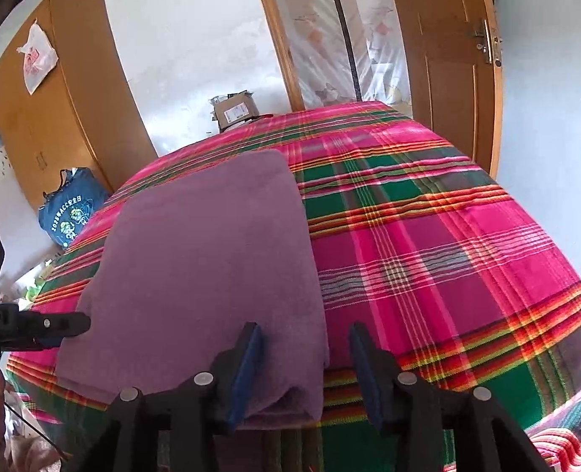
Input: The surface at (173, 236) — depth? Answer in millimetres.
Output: From the lens, the surface at (173, 236) is about 185 mm away.
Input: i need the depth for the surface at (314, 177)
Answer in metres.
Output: The depth of the surface at (314, 177) is 0.298 m.
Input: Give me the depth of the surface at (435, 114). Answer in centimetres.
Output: The surface at (435, 114) has a depth from the camera of 119.7 cm.
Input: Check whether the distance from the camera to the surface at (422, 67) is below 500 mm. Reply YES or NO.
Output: NO.
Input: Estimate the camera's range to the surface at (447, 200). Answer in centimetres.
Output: In this image, the depth of the surface at (447, 200) is roughly 20.4 cm.
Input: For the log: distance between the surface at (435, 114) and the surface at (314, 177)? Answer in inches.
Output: Measured point to point, the surface at (435, 114) and the surface at (314, 177) are 53.4 in apart.
